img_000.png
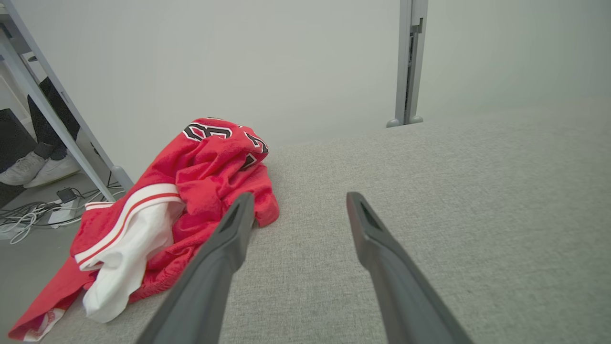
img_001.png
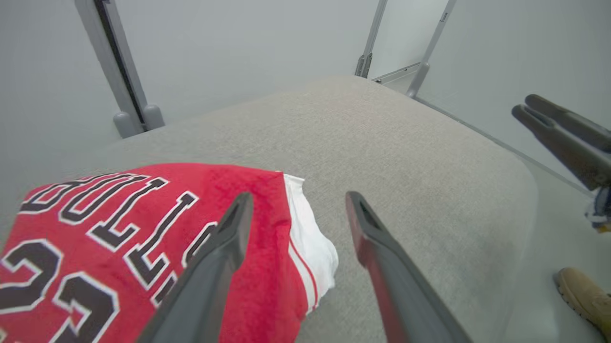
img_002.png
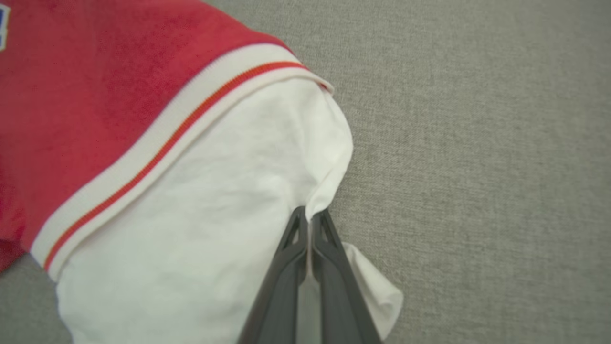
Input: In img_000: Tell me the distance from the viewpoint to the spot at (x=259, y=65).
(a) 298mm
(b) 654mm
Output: b
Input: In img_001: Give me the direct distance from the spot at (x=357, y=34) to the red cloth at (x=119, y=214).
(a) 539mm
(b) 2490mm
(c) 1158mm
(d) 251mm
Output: c
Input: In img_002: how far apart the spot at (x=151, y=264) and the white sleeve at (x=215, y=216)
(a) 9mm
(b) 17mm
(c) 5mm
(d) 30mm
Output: d
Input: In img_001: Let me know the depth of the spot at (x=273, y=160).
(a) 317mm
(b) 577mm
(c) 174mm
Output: a
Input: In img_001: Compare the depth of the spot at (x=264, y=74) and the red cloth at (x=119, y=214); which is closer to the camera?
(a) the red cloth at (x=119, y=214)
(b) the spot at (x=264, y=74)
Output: a
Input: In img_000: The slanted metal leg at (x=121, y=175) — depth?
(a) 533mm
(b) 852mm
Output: b
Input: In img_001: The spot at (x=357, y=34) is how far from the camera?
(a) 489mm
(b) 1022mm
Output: b
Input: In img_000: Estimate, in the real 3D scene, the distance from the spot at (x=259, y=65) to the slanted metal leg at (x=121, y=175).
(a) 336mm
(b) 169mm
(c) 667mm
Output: c
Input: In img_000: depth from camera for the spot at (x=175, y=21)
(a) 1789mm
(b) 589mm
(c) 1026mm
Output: b
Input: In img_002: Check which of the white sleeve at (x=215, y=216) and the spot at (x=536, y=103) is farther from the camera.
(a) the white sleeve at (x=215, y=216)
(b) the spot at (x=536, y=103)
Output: b
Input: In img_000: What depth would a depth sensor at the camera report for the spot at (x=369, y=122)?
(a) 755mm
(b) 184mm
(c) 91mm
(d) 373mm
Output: a
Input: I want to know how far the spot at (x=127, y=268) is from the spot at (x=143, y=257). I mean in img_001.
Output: 10mm.
